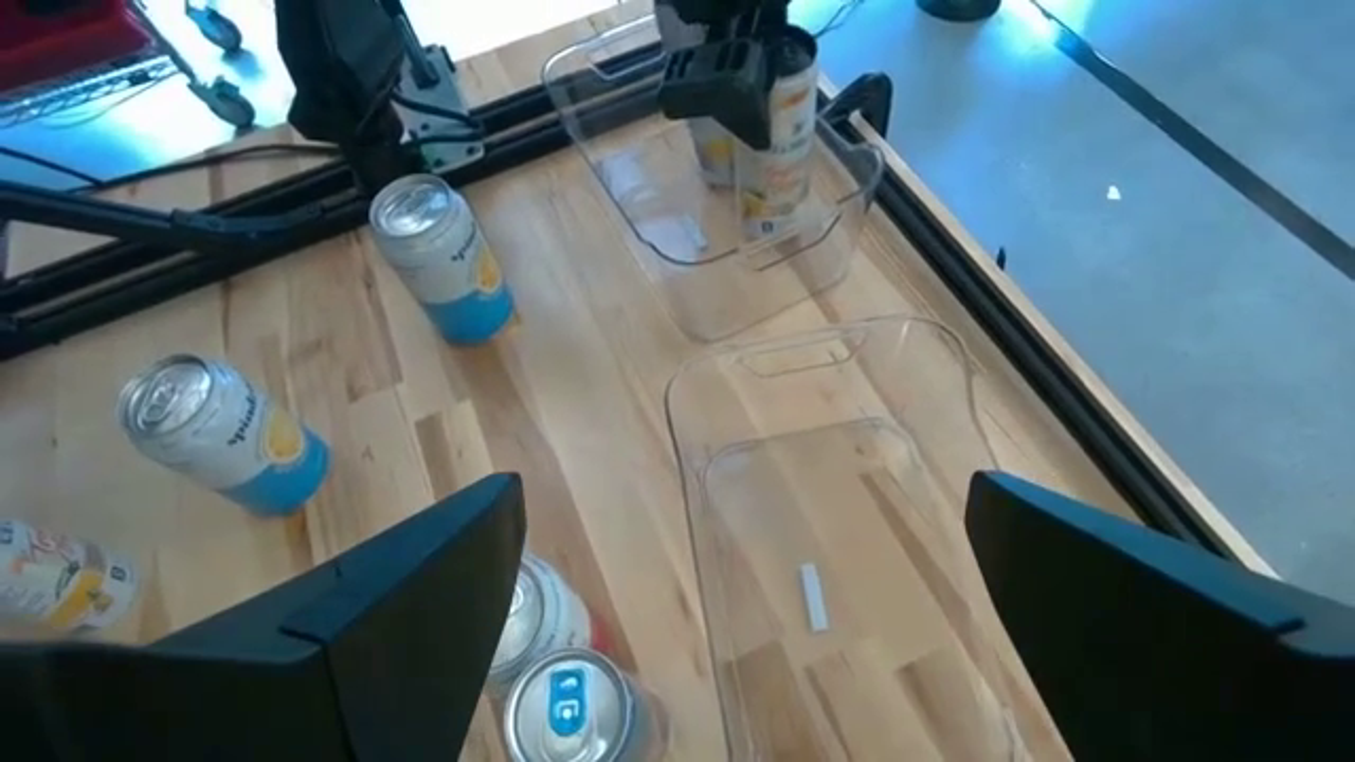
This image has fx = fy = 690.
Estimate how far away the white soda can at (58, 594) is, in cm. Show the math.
Real size ~ 5.2 cm
Edge pixels: (51, 626), (72, 538)
Size in pixels = sqrt((72 - 51)**2 + (626 - 538)**2) = 90 px
Distance = focal length * real size / size in pixels = 690 * 5.2 / 90 = 39.9 cm
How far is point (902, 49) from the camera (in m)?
1.993
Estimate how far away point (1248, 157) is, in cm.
165.5
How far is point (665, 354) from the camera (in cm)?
51.8
